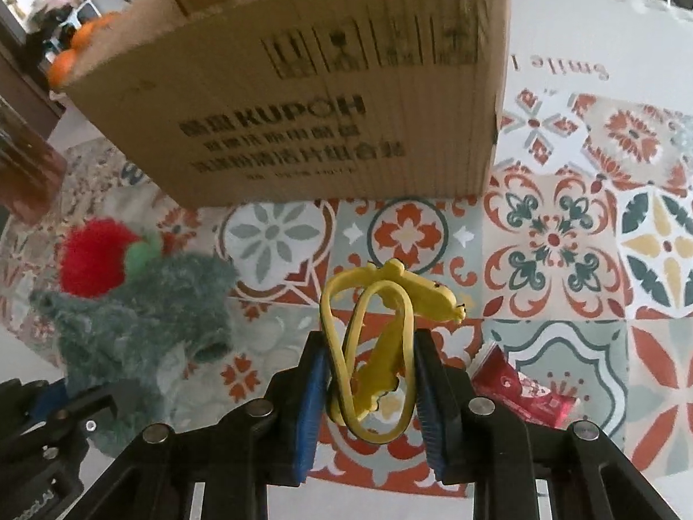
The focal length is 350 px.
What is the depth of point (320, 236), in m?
0.23
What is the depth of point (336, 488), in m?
0.16
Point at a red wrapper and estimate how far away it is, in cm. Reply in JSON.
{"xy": [500, 383], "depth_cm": 15.4}
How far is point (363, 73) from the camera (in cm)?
13.1
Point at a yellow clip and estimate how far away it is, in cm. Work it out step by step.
Position in the image: (405, 292)
Opposite edges: (332, 419), (410, 272)
Span in pixels = √((410 - 332)² + (419 - 272)²) = 166 px
Actual span ≈ 5.5 cm
Distance from the camera = focal length · actual span / span in pixels = 350 · 5.5 / 166 = 11.6 cm
